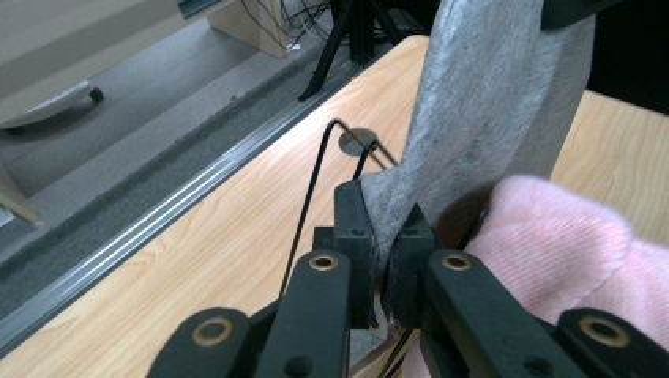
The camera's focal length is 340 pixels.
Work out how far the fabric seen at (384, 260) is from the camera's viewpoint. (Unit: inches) 3.5 in.
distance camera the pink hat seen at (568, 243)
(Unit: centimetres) 11.3 cm.
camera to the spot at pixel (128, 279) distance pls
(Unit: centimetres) 33.7 cm.
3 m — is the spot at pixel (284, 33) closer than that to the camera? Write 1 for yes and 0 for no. 1
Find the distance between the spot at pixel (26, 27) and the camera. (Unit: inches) 35.1 in.
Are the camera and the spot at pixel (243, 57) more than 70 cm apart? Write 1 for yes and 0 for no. 1
